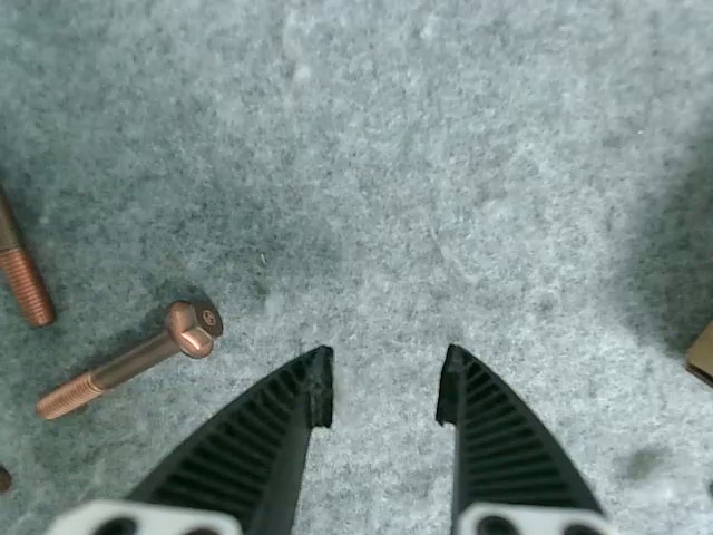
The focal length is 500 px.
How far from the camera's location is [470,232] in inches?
6.43

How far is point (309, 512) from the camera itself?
0.18 meters

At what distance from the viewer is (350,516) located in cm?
18.4

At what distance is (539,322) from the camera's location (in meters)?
0.17

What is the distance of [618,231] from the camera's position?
0.524 feet

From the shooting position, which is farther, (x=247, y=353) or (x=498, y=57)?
(x=247, y=353)

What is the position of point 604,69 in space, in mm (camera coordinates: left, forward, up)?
(-70, 152, 60)

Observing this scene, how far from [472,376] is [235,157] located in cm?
10.3

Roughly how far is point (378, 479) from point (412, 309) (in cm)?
6.4

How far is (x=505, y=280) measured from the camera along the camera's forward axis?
16.5 centimetres

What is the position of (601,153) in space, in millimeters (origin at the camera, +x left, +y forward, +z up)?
(-71, 156, 36)

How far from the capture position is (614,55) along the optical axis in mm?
151

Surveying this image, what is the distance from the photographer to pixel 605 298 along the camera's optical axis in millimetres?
164

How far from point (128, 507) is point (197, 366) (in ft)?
0.36

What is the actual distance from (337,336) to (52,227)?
0.10 meters
